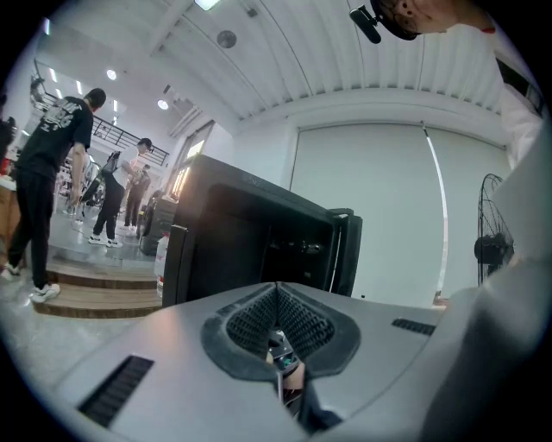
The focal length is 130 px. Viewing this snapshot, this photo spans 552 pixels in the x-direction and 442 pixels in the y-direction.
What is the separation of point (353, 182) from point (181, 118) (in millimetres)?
6794

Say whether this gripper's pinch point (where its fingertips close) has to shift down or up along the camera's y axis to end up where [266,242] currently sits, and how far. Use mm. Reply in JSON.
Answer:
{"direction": "down", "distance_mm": 49}

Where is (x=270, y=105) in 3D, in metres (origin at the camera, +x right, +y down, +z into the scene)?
(-0.099, -2.015, 1.870)

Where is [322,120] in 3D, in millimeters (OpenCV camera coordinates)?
(703, -1518, 1647)

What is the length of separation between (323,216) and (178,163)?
6.726 m

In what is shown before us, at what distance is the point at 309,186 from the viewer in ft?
5.321

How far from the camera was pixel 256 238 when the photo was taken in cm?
56.8

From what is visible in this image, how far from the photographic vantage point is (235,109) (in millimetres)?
2003

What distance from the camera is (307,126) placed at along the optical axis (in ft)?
5.955

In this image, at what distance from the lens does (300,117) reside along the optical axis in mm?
1718

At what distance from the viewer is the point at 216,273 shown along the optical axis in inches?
18.39

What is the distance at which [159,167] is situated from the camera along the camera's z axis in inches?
186.34

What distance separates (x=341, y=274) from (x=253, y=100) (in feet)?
8.969

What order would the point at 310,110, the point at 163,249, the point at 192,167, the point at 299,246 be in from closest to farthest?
the point at 192,167
the point at 299,246
the point at 163,249
the point at 310,110

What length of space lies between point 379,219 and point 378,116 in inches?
58.31

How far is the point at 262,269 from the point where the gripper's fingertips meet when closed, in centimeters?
51.0

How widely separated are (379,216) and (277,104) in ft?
7.647

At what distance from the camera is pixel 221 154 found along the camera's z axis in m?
2.430

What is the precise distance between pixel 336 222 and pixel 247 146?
2.251 m

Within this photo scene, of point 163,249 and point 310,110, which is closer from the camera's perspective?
point 163,249

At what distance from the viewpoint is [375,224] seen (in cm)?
116.0

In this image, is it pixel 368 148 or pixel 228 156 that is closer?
pixel 368 148

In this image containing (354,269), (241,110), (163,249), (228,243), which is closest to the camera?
(354,269)

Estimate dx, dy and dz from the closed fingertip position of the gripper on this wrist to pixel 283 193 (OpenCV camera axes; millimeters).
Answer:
(7, -106, 148)

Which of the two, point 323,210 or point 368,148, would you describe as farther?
point 368,148

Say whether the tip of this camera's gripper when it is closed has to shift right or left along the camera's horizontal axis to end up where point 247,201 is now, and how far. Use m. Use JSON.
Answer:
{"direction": "left", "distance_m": 0.064}

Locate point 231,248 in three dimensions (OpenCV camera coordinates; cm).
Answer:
(-17.9, 11.5, 50.4)
